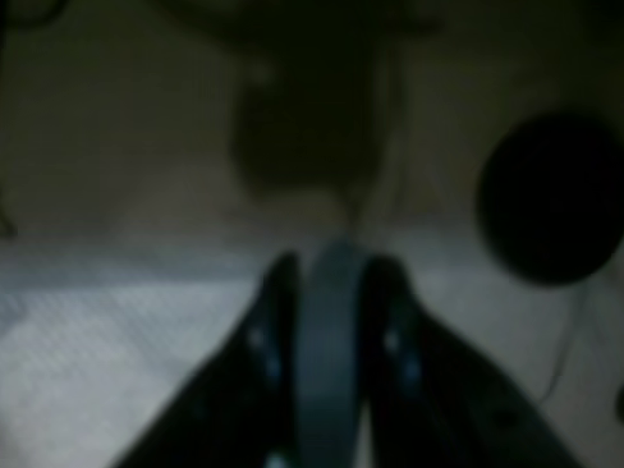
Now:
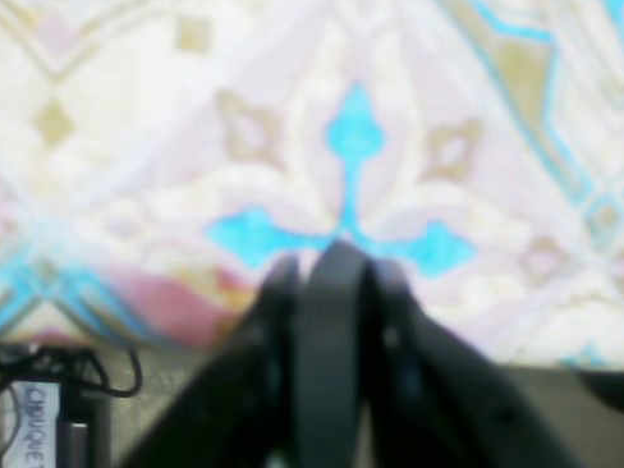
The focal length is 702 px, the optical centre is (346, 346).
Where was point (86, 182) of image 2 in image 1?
out of view
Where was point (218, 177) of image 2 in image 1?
out of view
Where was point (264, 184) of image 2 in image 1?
out of view
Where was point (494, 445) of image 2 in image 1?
on the gripper
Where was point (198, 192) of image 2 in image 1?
out of view
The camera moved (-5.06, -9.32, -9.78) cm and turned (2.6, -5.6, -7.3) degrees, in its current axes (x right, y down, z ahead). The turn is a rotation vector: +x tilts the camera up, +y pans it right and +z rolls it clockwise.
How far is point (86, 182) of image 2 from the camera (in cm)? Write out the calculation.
In image 1: out of view, so can't triangulate
Estimated depth ≈ 14.5 cm
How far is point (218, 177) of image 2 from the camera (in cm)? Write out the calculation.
In image 1: out of view, so can't triangulate
Estimated depth ≈ 15.0 cm
